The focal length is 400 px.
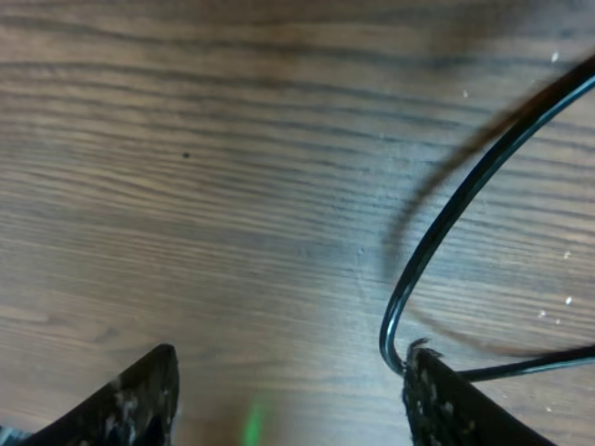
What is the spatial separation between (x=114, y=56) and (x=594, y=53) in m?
0.121

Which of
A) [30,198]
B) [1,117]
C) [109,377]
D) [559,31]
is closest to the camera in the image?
[559,31]

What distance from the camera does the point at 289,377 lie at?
0.219m

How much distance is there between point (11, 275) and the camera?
21.4 cm

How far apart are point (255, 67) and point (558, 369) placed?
0.166 meters

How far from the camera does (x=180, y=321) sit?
0.673 feet

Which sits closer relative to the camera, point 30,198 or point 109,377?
point 30,198

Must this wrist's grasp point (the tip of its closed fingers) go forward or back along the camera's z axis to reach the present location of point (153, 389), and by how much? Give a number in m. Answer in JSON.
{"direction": "back", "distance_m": 0.019}

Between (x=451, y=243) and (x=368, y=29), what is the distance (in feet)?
0.238

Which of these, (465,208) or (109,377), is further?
(109,377)

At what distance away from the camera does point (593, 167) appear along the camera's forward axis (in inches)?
4.12

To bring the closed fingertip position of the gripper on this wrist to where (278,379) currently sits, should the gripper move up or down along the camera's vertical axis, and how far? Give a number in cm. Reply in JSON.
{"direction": "down", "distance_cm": 5.4}

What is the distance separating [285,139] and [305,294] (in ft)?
0.237

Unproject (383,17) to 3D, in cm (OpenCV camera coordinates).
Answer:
(2.0, -4.7, 9.2)

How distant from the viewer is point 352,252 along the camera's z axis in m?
0.145

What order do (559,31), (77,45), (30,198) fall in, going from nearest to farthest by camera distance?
(559,31), (77,45), (30,198)

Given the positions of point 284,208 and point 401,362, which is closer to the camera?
point 284,208

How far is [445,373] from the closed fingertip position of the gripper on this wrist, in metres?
0.036

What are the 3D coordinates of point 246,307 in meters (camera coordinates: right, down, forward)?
(-0.024, 0.039, 0.184)

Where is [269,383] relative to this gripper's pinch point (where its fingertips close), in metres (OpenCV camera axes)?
(-0.015, 0.058, 0.135)

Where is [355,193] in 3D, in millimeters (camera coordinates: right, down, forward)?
(18, -9, 127)

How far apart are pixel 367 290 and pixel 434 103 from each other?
0.079 meters

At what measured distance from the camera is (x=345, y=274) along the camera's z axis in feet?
0.505

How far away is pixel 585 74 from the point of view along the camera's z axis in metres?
0.091

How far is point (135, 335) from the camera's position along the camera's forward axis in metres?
0.228

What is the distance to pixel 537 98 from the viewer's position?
9.6cm

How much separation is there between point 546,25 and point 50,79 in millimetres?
136
